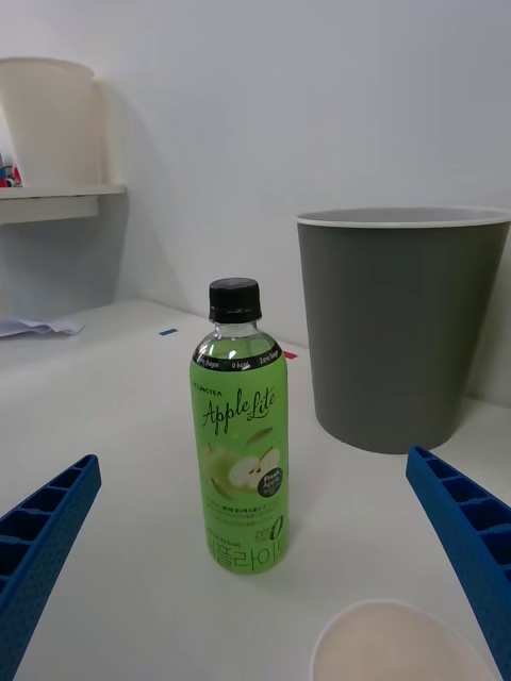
The bottle is roughly 6.1 centimetres across.
The camera is separated from the gray bin by 36.4 centimetres.
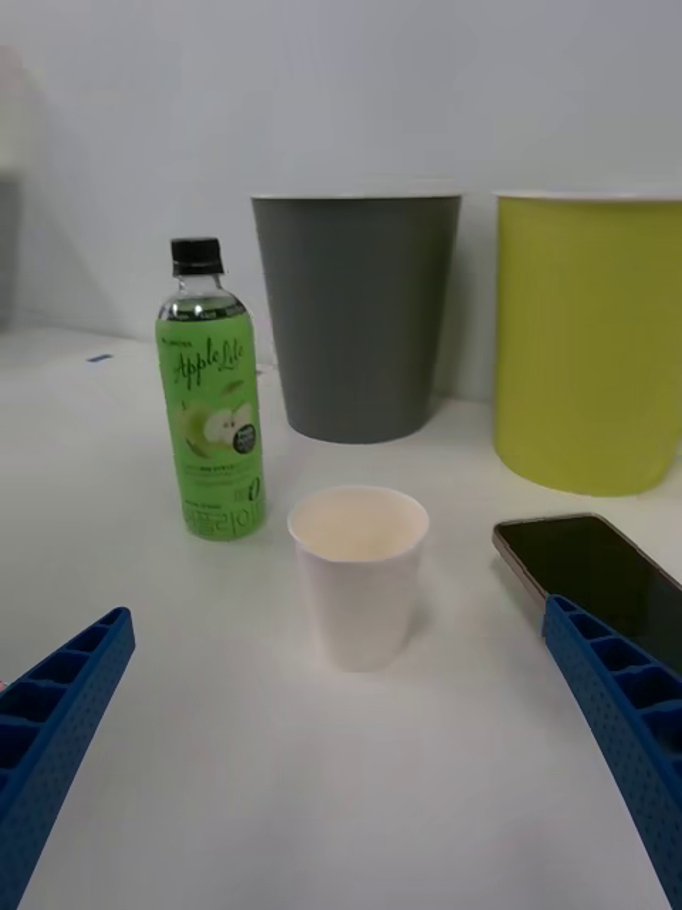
The upright green bottle is roughly 6.2 centimetres across.
The camera is separated from the paper cup by 25.9 centimetres.
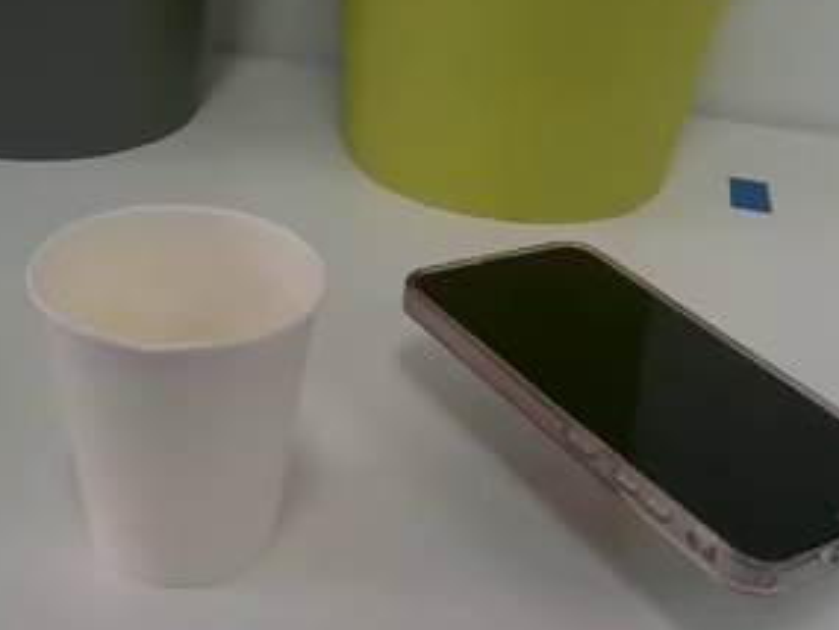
The camera is separated from the paper cup by 26.0 centimetres.
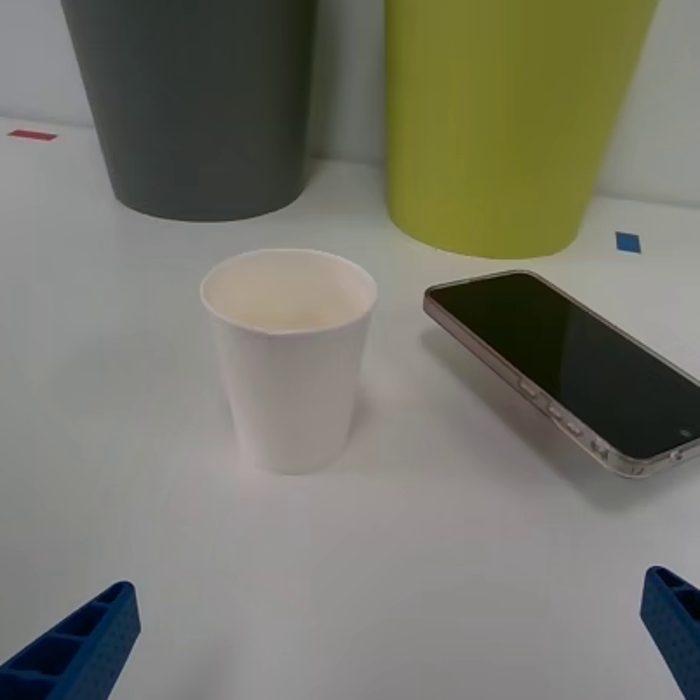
The camera is separated from the small white paper cup by 26.1 centimetres.
